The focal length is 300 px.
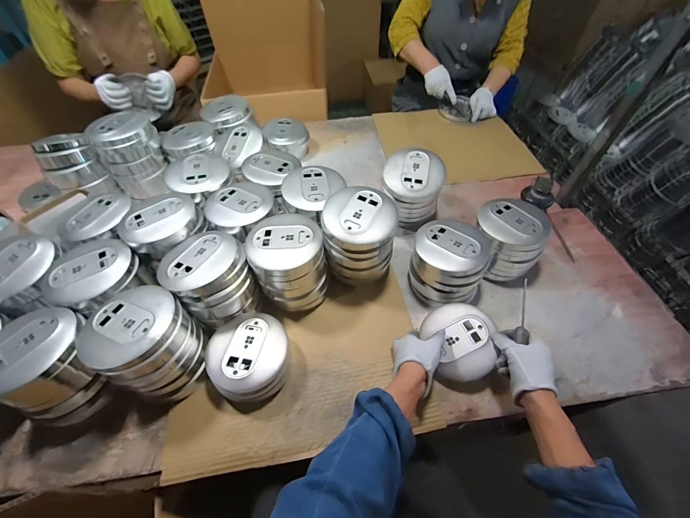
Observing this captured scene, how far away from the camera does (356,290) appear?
0.643m

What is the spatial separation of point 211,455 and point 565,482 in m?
0.486

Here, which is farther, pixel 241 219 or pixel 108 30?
pixel 108 30

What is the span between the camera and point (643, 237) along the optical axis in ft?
3.472

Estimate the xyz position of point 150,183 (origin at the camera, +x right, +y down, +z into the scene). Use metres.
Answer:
(-0.510, -0.197, 0.790)

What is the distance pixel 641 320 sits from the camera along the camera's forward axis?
599 millimetres

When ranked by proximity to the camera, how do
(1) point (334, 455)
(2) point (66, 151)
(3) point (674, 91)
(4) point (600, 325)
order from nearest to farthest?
(1) point (334, 455)
(4) point (600, 325)
(2) point (66, 151)
(3) point (674, 91)

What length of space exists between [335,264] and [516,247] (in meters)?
0.349

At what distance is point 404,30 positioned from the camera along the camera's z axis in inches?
40.73

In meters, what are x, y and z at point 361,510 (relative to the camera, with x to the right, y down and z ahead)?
(0.016, 0.257, 0.308)

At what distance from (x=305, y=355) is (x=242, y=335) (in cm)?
12.0

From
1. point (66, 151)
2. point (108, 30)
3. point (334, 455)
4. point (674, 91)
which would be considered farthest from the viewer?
point (674, 91)

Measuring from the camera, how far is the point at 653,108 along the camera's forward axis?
113.3cm

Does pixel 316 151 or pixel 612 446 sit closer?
pixel 316 151

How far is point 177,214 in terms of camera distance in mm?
566

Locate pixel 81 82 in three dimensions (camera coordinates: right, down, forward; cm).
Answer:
(-89.6, -60.1, 102.4)

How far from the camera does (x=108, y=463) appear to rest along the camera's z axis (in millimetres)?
470

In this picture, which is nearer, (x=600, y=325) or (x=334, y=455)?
(x=334, y=455)

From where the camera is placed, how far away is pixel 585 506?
340 millimetres

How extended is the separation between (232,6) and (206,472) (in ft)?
5.065

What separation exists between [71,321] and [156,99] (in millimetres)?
844

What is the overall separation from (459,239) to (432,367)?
9.82 inches

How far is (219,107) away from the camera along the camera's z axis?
844 mm
